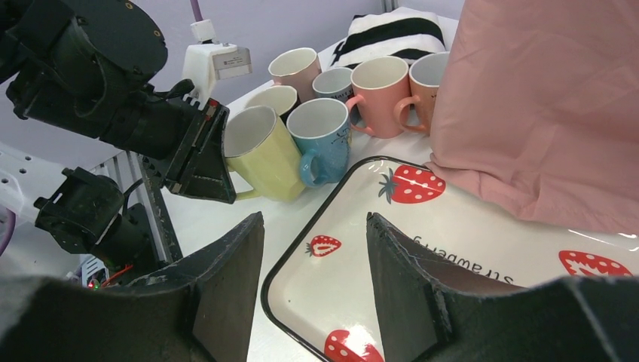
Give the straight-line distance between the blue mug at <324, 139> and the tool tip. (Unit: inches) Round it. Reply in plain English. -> approx 10 inches
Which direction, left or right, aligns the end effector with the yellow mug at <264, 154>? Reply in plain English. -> The yellow mug at <264, 154>? left.
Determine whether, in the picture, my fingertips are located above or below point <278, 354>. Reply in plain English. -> The fingertips appear above point <278, 354> in the picture.
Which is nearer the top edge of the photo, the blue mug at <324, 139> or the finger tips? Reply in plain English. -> The blue mug at <324, 139> is closer to the top edge than the finger tips.
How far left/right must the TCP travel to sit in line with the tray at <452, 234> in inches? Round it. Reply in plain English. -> 6 inches right.
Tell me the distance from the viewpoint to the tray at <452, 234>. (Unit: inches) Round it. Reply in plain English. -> It's about 15 inches away.
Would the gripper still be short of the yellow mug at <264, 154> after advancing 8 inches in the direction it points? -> no
